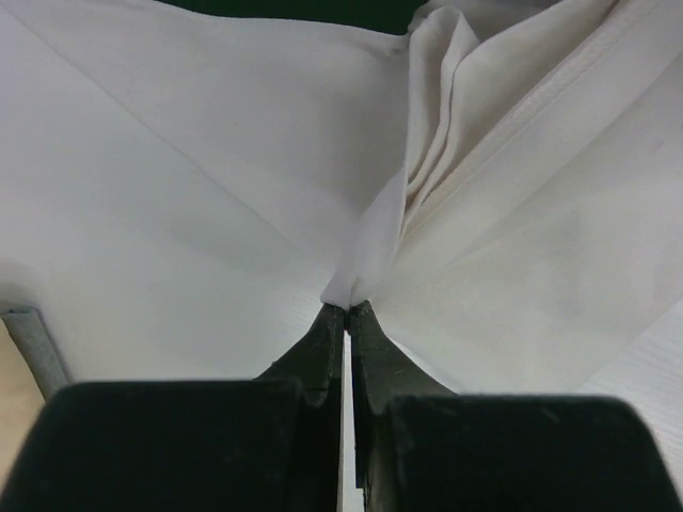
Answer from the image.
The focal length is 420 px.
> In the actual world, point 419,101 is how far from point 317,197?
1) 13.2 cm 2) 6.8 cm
2) 6.8 cm
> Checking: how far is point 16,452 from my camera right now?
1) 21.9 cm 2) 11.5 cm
1) 21.9 cm
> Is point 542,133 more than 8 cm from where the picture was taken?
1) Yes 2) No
1) Yes
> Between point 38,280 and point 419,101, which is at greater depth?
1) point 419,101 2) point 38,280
2) point 38,280
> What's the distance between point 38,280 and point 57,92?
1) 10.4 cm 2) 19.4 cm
1) 10.4 cm
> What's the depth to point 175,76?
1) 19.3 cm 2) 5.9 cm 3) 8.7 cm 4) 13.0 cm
1) 19.3 cm
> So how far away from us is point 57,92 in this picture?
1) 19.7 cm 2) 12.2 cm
1) 19.7 cm
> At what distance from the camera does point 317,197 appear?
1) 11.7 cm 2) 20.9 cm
2) 20.9 cm
